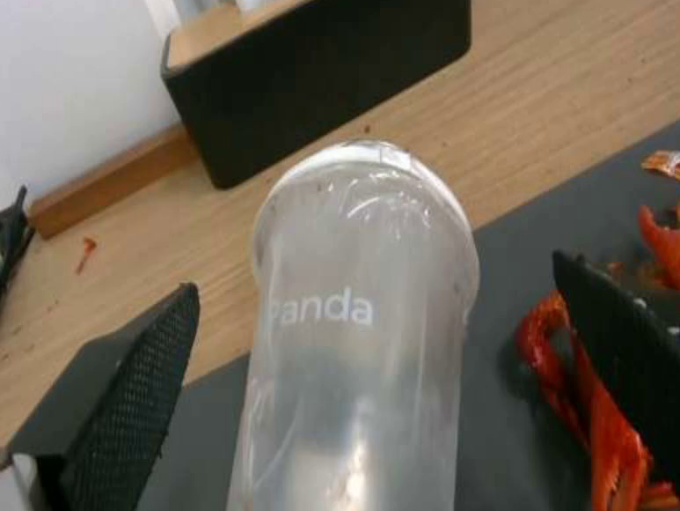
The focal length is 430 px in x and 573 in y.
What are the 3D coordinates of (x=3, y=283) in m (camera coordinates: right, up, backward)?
(-0.265, -0.016, -0.333)

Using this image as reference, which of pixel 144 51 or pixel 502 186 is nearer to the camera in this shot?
pixel 502 186

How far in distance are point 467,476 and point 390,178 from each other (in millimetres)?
96

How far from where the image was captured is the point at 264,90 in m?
0.298

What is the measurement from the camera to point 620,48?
0.964 ft

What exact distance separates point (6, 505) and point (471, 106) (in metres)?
0.303

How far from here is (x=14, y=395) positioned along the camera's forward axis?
27.4 cm

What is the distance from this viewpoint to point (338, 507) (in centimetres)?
11.3

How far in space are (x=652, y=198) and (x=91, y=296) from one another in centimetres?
35.4

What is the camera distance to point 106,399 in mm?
78

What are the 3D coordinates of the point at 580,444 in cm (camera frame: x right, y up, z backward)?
(8.9, -5.2, -15.9)

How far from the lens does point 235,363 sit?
0.235m

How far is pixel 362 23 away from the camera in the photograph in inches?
11.70

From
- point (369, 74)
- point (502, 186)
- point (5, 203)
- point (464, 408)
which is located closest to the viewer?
point (464, 408)

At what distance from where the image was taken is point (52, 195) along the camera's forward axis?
0.368m

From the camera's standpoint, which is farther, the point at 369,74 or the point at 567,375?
the point at 369,74

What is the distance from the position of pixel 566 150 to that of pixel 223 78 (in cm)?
22.1

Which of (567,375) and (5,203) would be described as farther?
(5,203)

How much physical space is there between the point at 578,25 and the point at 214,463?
1.124ft

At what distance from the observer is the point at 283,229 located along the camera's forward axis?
152 mm

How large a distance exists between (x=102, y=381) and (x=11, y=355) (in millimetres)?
290

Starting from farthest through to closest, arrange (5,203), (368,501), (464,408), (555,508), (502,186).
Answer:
1. (5,203)
2. (502,186)
3. (464,408)
4. (555,508)
5. (368,501)

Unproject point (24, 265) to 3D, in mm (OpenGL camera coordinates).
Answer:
(-269, -6, -360)
